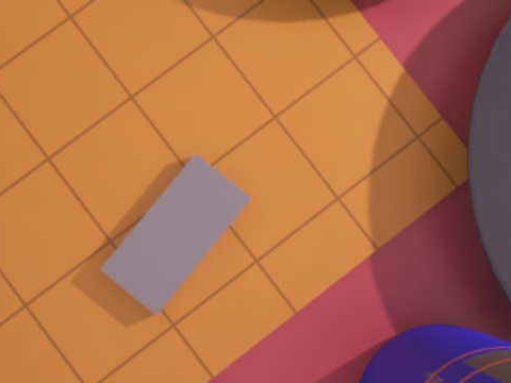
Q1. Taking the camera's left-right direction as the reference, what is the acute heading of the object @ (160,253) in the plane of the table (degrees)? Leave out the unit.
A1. 51

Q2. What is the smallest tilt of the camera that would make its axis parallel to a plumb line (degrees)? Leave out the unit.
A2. 7

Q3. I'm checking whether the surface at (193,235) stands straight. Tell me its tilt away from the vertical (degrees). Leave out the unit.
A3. 90

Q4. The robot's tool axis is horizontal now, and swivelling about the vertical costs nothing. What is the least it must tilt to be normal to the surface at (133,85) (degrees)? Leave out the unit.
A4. 90

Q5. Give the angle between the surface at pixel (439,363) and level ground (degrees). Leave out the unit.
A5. 90

